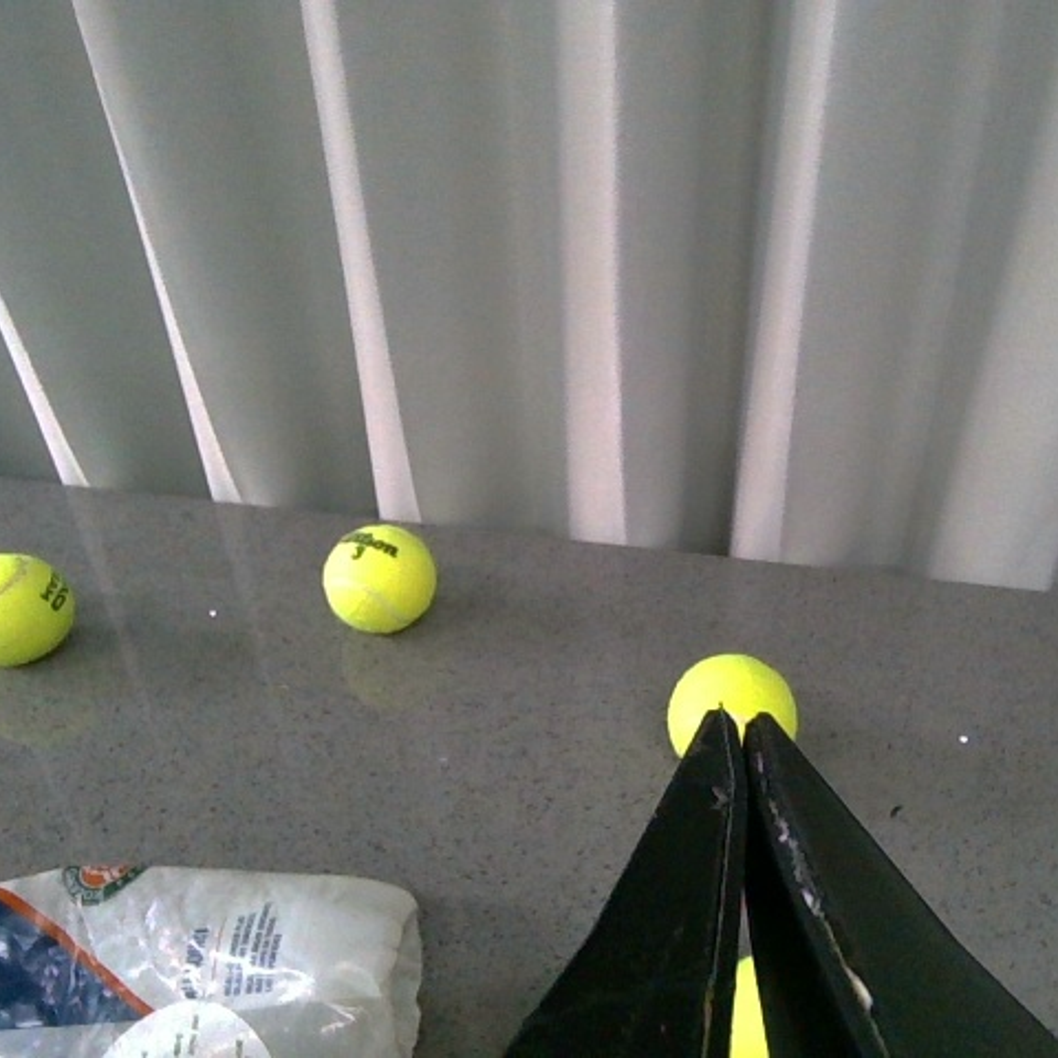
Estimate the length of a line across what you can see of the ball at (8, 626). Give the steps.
Real size ≈ 6.8 cm
Edge pixels: (8, 554), (8, 666)
Size in pixels = 666 − 554 = 112 px
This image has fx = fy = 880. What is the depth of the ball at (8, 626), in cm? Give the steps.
Depth = focal length × real size ÷ size in pixels = 880 × 6.8 ÷ 112 = 53.4 cm
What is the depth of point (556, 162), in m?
0.543
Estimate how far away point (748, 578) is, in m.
0.646
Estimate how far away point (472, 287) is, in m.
0.607
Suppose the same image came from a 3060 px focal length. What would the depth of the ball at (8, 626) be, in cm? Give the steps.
Depth = focal length × real size ÷ size in pixels = 3060 × 6.8 ÷ 112 = 185.8 cm
